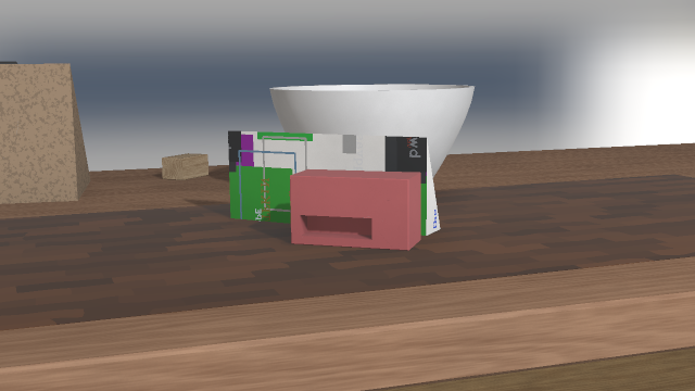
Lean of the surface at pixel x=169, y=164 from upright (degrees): 1
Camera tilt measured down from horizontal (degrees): 9
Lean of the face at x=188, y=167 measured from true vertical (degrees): 0
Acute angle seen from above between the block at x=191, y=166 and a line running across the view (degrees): 64
